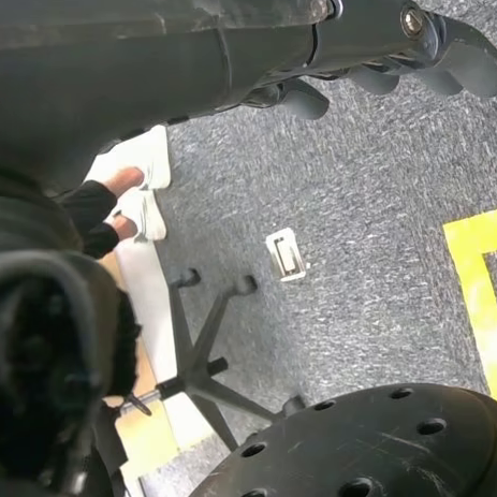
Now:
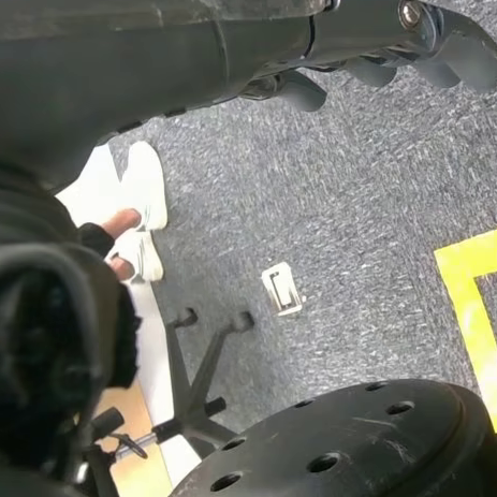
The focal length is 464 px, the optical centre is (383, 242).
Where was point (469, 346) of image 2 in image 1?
[474, 321]
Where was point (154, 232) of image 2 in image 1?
[156, 191]
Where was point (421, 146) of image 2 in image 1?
[435, 117]
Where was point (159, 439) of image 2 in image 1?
[162, 396]
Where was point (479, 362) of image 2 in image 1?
[482, 337]
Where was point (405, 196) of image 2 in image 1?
[415, 168]
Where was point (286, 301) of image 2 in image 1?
[289, 266]
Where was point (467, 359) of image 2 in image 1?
[471, 333]
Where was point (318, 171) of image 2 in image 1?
[326, 136]
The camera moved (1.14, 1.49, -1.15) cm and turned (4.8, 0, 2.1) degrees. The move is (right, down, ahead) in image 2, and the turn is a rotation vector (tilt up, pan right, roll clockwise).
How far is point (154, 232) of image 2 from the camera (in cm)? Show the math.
In image 1: (156, 191)
Lens distortion: small
Corrected for the turn = (156, 191) rotated by (-4.8, 0, -2.1) degrees = (156, 238)
Shift in y = 238 - 232 = 6 px, too small to triangulate
Depth ≈ 120.8 cm
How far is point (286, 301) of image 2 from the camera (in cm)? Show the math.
In image 1: (289, 266)
Lens distortion: small
Corrected for the turn = (289, 266) rotated by (-4.8, 0, -2.1) degrees = (290, 309)
Shift in y = 309 - 301 = 8 px, too small to triangulate
Depth ≈ 92.9 cm
